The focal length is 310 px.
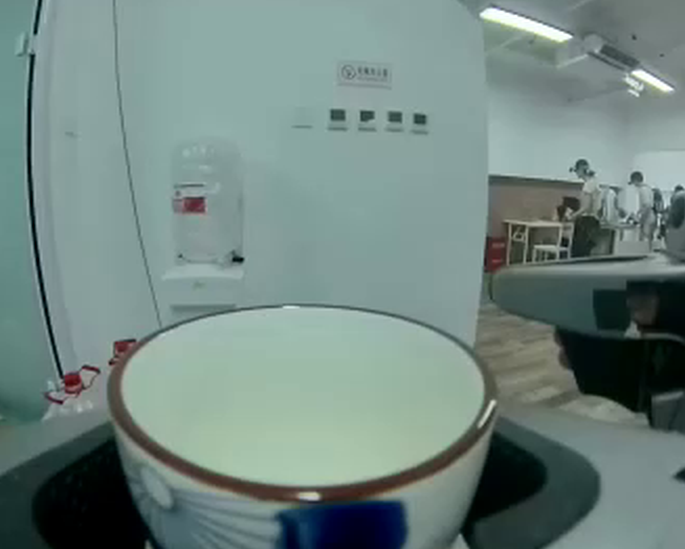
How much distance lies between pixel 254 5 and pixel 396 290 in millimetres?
1472

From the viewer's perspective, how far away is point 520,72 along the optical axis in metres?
3.590

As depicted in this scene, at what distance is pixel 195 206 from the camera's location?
989mm

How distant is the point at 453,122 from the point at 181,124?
126.4 cm

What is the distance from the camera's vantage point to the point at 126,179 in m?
1.081

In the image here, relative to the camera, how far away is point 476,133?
1.474m

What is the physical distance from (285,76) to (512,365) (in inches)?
84.77

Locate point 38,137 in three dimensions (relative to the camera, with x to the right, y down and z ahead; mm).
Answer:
(-1072, -471, 756)

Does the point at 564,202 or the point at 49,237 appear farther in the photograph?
the point at 564,202

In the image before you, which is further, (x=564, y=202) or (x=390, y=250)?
(x=564, y=202)

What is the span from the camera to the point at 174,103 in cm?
106.9

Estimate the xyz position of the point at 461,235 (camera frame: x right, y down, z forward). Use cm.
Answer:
(61.2, -19.0, 157.9)

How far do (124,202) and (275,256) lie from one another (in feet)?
2.262

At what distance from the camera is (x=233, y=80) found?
1.113 m

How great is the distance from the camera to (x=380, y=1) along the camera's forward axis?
3.880 ft

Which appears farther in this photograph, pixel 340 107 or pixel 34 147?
pixel 340 107

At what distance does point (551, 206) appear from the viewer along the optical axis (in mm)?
4232

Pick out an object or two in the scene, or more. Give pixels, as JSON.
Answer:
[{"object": "cup", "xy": [300, 470]}]
